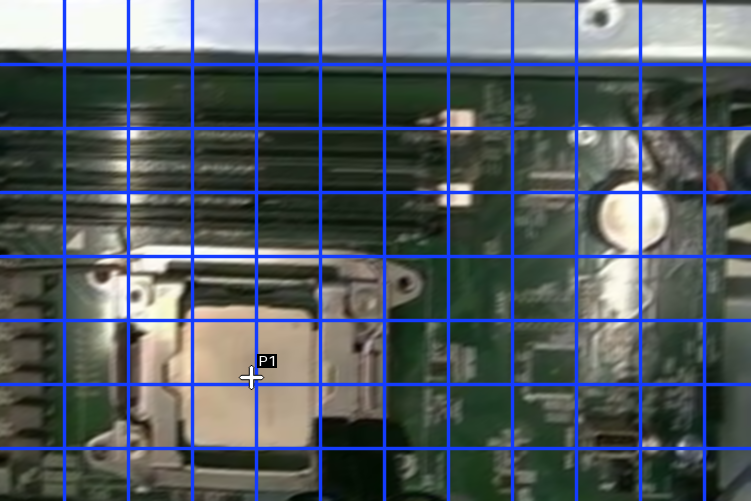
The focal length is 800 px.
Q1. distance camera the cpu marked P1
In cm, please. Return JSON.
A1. {"answer_cm": 24.2}

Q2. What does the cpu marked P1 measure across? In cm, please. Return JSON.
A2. {"answer_cm": 4.4}

